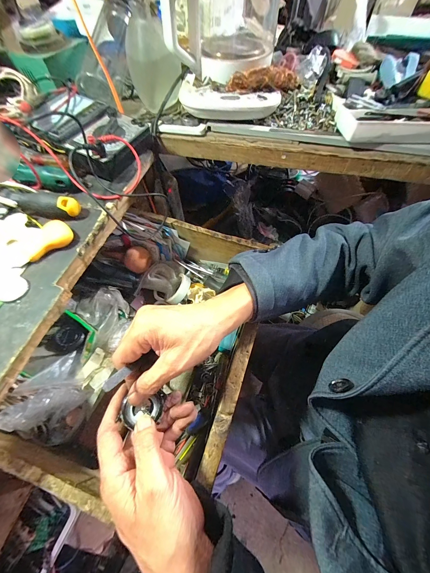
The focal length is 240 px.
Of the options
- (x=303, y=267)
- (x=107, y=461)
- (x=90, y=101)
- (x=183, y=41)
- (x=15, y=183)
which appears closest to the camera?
(x=107, y=461)

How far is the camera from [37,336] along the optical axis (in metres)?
0.250

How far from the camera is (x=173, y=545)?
6.93 inches

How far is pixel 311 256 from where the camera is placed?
309 mm

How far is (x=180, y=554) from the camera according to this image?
6.93 inches

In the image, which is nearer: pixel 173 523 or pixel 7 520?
pixel 173 523

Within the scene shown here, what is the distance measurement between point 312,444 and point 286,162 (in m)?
0.454

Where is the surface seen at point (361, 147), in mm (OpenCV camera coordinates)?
(222, -211, 361)

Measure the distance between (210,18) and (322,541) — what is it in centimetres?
74.4

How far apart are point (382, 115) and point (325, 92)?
107 millimetres

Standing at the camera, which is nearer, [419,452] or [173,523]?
[173,523]

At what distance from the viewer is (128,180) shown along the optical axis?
1.203 feet

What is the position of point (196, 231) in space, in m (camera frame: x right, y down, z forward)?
(-0.034, -0.097, 0.420)

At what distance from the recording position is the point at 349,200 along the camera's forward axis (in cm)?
65.8

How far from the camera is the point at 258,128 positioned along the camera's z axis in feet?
1.270

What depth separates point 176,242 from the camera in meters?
0.455

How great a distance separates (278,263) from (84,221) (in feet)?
0.863

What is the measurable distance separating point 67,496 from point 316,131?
0.571 m

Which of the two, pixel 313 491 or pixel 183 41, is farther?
pixel 183 41

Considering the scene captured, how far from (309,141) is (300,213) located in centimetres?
35.9

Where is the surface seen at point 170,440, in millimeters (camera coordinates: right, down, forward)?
(-48, 168, 259)

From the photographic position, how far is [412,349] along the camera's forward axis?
0.646ft

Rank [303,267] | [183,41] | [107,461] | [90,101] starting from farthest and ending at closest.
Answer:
[183,41], [90,101], [303,267], [107,461]
